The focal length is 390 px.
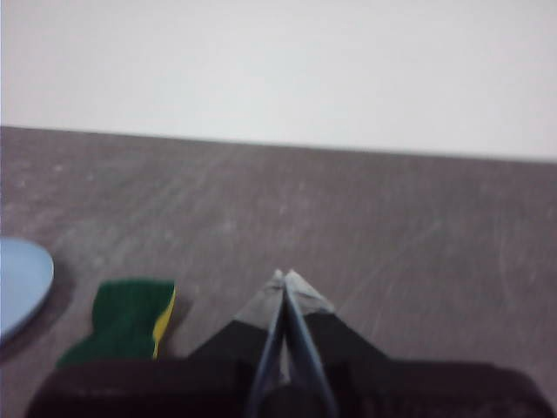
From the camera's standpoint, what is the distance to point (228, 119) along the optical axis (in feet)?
2.658

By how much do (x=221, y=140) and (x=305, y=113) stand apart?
18.7cm

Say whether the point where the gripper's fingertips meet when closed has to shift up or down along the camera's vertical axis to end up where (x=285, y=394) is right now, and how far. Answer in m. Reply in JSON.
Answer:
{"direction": "down", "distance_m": 0.017}

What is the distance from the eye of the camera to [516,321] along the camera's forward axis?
37.0 centimetres

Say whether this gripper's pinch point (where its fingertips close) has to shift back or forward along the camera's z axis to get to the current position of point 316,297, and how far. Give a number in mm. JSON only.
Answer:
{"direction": "back", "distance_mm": 23}

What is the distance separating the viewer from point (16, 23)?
787 millimetres

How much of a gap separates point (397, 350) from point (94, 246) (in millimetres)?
361

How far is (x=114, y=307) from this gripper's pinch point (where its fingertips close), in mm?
254

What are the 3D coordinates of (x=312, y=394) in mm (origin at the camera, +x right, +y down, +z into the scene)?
(6, 40, 85)

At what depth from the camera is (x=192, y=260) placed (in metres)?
0.451

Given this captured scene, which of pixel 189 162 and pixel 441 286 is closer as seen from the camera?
pixel 441 286

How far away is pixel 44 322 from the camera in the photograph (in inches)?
14.40

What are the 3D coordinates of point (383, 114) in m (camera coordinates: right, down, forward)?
(0.188, -0.179, 0.754)

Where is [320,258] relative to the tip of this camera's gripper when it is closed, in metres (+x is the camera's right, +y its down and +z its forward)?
(0.041, 0.033, 0.324)

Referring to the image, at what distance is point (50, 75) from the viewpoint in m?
0.829

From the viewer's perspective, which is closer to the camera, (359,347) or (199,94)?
(359,347)

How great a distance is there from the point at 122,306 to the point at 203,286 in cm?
9.4

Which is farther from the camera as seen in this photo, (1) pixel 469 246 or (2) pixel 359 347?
(1) pixel 469 246

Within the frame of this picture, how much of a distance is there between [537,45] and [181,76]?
25.32 inches

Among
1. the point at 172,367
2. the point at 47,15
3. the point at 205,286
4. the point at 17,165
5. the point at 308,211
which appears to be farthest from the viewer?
the point at 47,15

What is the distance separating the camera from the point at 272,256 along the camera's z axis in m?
0.460

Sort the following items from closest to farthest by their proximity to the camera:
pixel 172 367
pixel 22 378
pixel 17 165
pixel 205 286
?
1. pixel 172 367
2. pixel 22 378
3. pixel 205 286
4. pixel 17 165

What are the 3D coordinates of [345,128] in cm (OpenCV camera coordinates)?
(12.0, -15.8, 77.8)

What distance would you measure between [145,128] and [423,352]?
28.50 inches

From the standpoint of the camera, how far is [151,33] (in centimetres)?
75.6

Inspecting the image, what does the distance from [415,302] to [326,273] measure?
0.096 m

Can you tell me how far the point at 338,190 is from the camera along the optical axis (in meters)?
0.618
